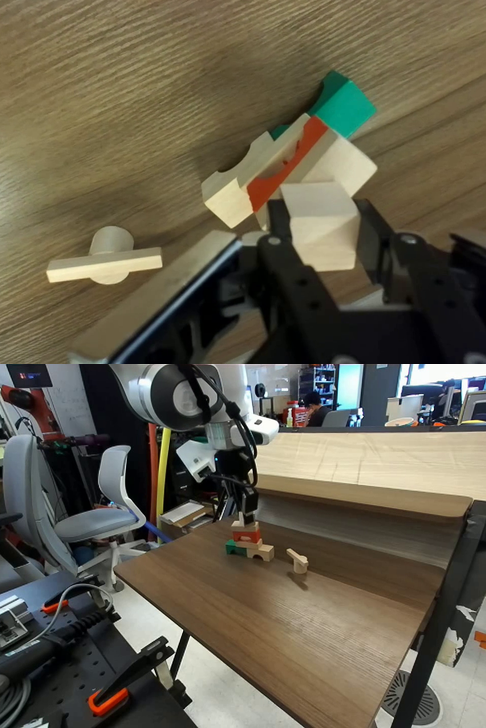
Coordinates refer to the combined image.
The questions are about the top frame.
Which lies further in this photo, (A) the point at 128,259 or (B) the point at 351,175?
(A) the point at 128,259

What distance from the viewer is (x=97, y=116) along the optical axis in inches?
9.51

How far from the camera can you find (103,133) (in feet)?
0.810

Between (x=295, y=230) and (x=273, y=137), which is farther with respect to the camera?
(x=273, y=137)

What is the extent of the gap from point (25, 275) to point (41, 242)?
0.112ft

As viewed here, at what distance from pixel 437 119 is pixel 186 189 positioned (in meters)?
0.199

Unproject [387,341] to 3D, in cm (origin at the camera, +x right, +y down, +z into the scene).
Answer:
(3.2, 3.5, 8.1)

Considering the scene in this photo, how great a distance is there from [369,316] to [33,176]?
0.239 metres

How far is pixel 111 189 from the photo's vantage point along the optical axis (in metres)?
0.267

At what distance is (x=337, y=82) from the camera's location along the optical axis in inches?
9.12

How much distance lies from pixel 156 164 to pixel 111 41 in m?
0.083

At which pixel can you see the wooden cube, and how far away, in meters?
(320, 202), 0.161 meters

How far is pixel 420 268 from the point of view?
9.8 centimetres

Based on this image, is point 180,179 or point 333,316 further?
point 180,179

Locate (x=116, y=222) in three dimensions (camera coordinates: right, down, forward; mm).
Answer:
(-93, 31, 279)

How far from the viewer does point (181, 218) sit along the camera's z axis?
0.941 ft

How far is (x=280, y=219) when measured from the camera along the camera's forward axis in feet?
0.479

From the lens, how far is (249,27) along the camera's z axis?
230 millimetres
